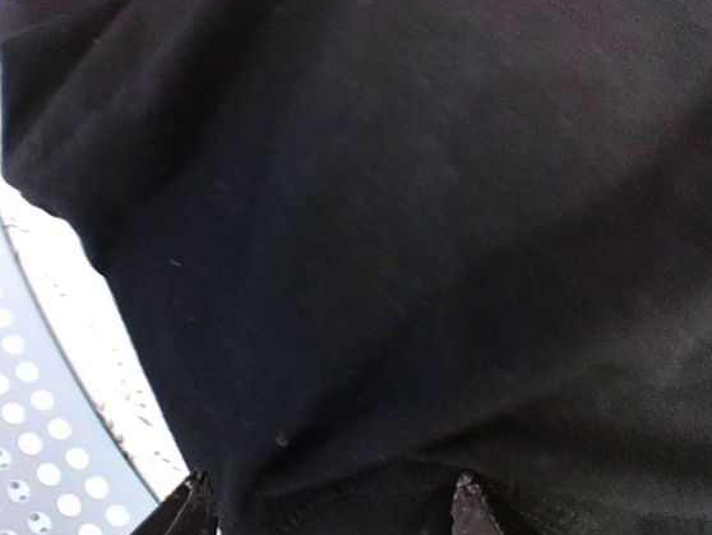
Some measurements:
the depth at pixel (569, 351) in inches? 3.0
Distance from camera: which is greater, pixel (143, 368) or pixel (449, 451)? pixel (143, 368)
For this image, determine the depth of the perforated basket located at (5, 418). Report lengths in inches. 5.1
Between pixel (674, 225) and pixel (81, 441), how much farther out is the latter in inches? 3.4
